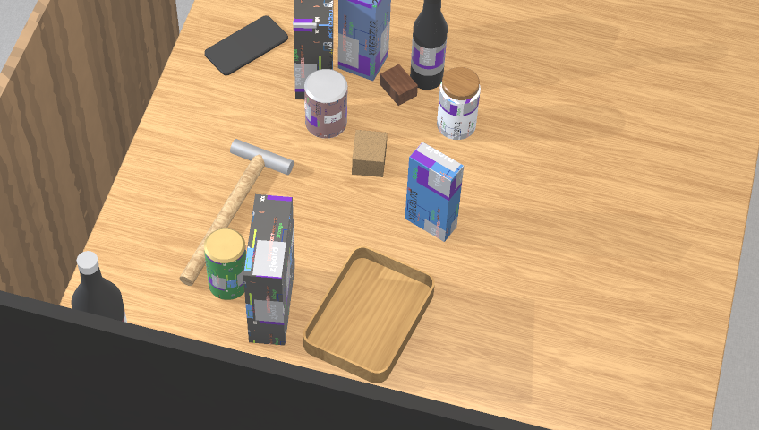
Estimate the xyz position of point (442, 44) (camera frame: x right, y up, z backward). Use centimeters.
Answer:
(11.0, 29.7, -282.6)

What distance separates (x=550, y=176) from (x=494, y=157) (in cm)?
10.5

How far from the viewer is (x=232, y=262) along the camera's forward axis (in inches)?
101.02

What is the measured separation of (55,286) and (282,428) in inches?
46.16

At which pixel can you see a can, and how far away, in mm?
[326,103], 2763 mm

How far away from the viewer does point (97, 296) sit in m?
2.395

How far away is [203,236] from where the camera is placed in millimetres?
2730

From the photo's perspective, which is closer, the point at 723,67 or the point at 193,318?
the point at 193,318

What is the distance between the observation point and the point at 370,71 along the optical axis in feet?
9.525

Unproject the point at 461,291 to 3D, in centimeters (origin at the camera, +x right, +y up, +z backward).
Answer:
(13.5, -12.7, -268.3)

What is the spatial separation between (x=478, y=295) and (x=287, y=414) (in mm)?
610

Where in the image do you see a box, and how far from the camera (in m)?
(311, 39), 2.760 m

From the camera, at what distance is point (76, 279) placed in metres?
2.678

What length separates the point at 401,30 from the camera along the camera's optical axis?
2.994 m

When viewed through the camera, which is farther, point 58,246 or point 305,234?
point 58,246

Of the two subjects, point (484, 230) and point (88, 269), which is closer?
point (88, 269)

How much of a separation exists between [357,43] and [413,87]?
0.418 feet

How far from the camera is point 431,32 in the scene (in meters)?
2.794

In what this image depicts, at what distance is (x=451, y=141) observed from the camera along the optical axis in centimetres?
285.5
